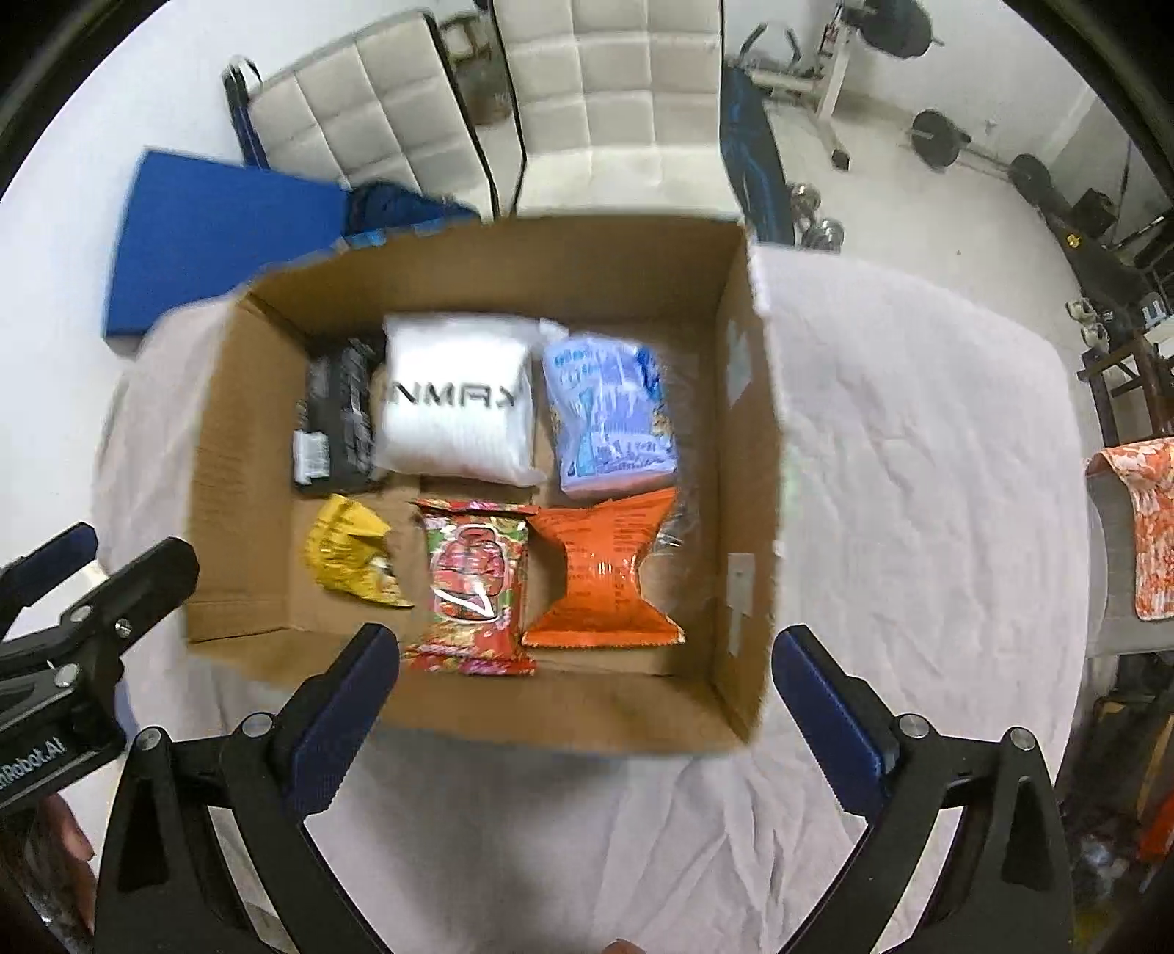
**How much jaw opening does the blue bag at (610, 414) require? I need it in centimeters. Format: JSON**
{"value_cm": 6.7}

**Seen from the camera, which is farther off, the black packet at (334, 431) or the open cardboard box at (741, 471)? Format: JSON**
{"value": "black packet"}

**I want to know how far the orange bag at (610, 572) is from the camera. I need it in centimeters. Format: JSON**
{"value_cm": 22.0}

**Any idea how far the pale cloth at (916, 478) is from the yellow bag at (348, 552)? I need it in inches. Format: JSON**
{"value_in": 15.1}

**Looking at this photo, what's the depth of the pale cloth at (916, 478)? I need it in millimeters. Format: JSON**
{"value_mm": 261}

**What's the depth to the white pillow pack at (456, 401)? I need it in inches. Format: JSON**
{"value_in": 9.6}

